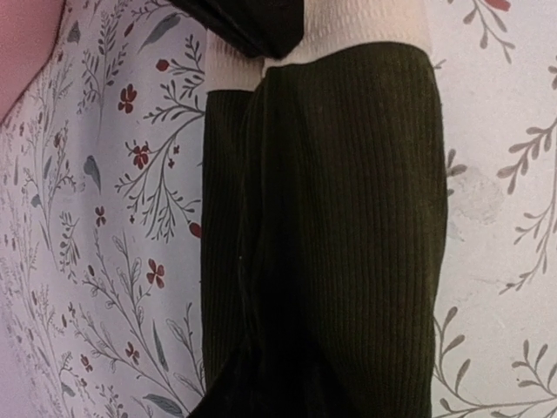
Is the strip @ <348, 218> more than 1.6 in from where the picture was taken?
yes
Camera distance of the surface at <81, 129>?
6.4 in
Estimate depth: the surface at <69, 262>.
6.9 in
